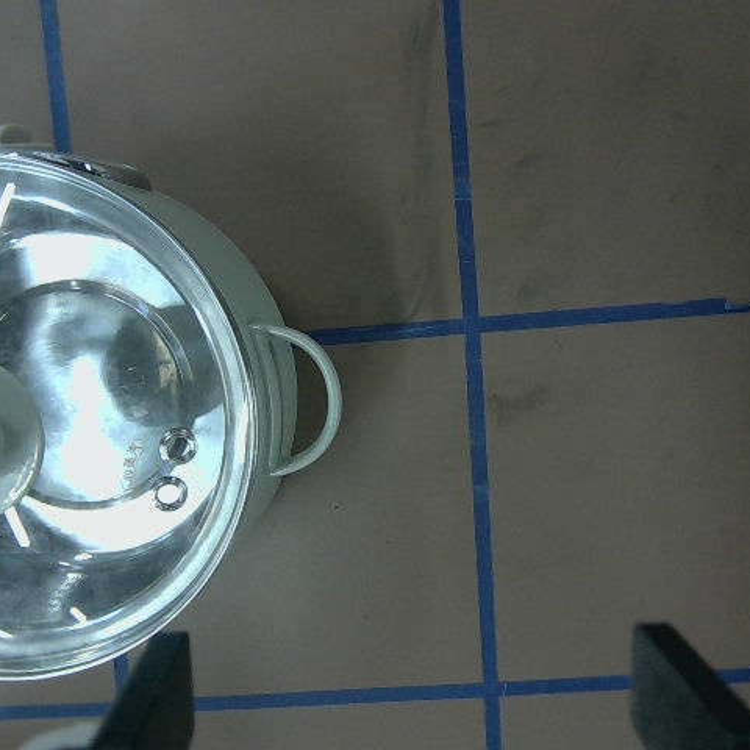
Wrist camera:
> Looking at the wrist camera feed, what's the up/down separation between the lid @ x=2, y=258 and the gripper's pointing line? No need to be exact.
up 4 inches
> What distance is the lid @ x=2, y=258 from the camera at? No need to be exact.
approx. 15 inches
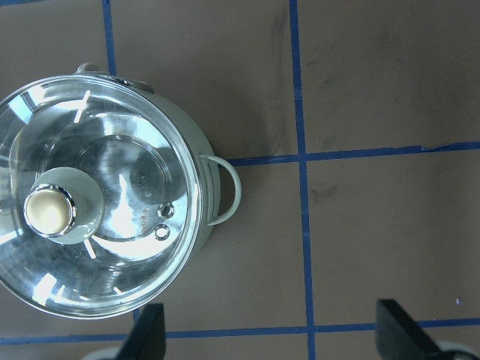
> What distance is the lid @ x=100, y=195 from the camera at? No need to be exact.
approx. 12 inches
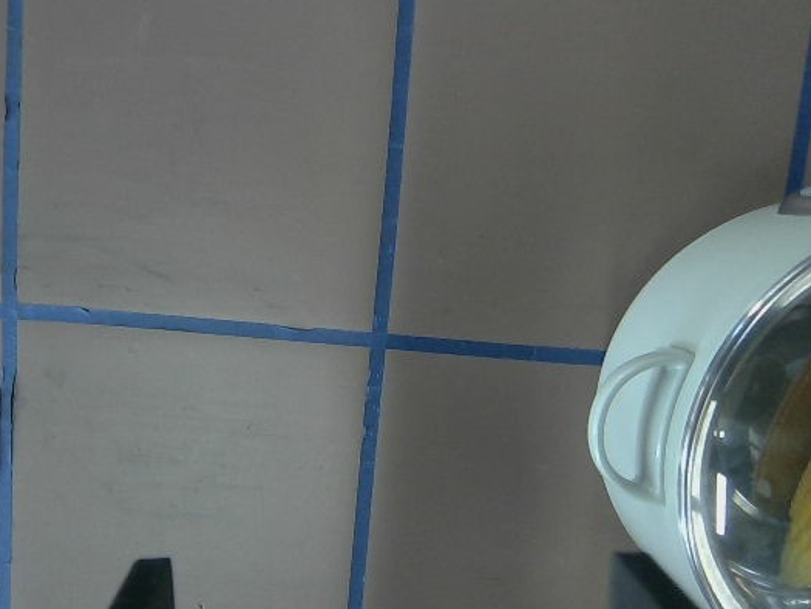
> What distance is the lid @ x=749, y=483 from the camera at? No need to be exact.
approx. 16 inches
